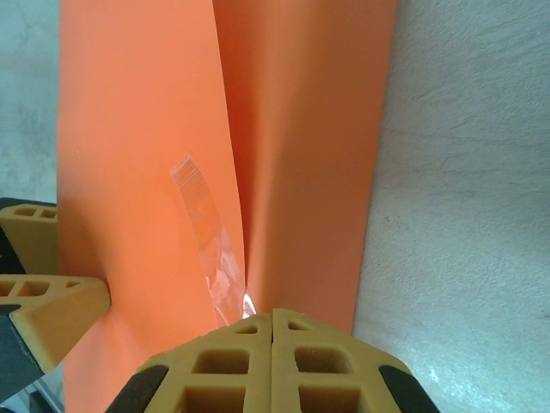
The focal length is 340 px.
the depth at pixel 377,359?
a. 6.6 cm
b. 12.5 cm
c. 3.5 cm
a. 6.6 cm
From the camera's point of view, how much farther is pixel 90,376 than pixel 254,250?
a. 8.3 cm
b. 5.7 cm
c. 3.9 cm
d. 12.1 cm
a. 8.3 cm
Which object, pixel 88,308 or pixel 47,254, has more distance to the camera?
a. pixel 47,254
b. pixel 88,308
a. pixel 47,254
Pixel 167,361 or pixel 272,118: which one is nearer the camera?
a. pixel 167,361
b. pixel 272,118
a. pixel 167,361
